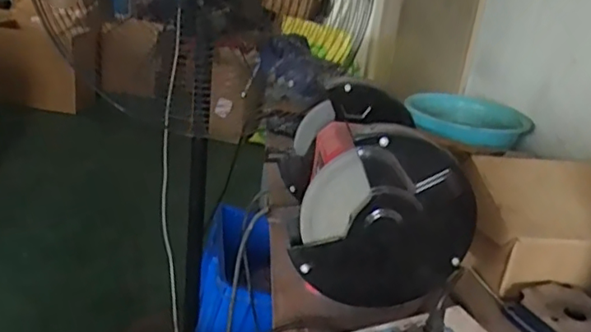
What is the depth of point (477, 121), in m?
1.468
